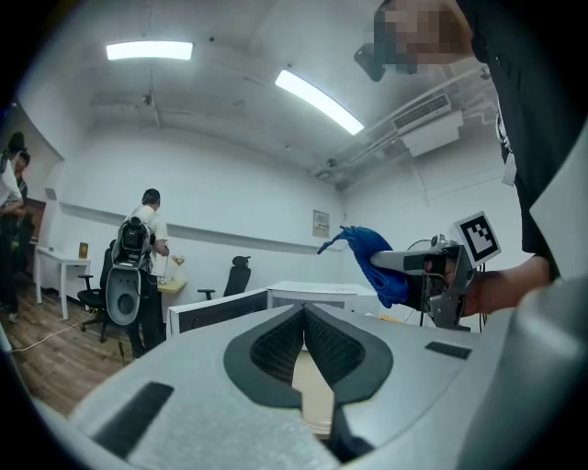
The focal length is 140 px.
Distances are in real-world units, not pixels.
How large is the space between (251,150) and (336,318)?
109.98 inches

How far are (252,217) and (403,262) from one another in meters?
2.13

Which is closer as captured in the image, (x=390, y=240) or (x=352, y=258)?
(x=390, y=240)

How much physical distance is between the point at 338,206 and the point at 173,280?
133.08 inches

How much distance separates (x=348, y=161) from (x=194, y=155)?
2723 mm

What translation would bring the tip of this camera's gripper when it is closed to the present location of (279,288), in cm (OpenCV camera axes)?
(-7.7, 15.3, 40.4)

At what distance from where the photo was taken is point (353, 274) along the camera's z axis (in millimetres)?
2643

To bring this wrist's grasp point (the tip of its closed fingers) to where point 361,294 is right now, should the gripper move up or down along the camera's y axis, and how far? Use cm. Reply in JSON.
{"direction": "down", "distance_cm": 15.7}

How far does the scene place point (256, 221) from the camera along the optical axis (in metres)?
2.12

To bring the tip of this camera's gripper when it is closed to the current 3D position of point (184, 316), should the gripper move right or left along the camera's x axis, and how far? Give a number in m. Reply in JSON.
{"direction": "left", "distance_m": 0.220}

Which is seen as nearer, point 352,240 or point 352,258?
point 352,240

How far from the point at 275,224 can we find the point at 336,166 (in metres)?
1.70

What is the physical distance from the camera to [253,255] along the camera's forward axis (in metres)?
2.10

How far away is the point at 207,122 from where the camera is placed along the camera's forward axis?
1.58 m

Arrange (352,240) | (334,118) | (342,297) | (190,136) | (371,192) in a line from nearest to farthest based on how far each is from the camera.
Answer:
(352,240), (342,297), (334,118), (190,136), (371,192)

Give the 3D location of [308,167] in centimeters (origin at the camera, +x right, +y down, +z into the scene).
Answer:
(22.1, -141.0, 268.9)

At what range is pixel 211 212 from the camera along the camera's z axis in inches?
70.45

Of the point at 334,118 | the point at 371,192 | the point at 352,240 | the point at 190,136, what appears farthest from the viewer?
the point at 371,192

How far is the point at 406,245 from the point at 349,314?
2.44 meters

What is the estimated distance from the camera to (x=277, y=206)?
2.34 meters

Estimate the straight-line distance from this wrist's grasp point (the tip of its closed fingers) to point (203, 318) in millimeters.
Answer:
274

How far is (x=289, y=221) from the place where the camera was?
7.932 feet

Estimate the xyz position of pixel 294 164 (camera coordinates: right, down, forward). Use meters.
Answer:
(-0.063, -1.437, 2.625)

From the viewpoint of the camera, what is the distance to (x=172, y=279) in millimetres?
1463

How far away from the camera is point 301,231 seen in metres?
2.52

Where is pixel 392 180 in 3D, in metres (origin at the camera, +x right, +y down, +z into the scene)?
(1.750, -1.018, 2.162)
